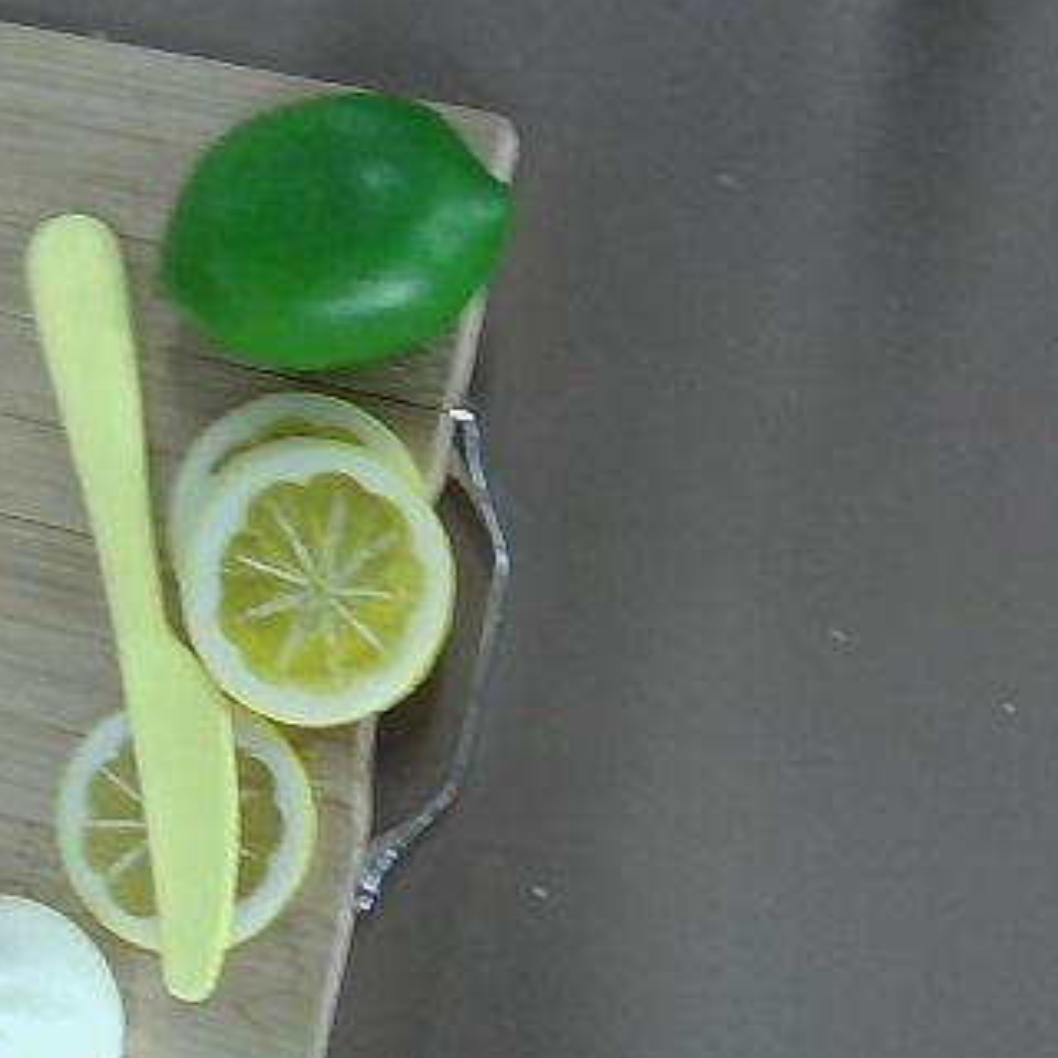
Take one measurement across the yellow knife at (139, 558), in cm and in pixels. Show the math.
Physical size ≈ 17.0 cm
Opposite edges: (72, 214), (221, 970)
Size in pixels = √((221 - 72)² + (970 - 214)²) = 771 px
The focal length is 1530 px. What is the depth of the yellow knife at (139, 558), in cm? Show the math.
Depth = focal length × physical size / size in pixels = 1530 × 17.0 / 771 = 33.7 cm
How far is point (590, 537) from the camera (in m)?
0.35
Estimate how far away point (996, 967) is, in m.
0.34
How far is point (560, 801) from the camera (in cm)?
34.8
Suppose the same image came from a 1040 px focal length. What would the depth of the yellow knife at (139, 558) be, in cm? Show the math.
Depth = focal length × physical size / size in pixels = 1040 × 17.0 / 771 = 22.9 cm
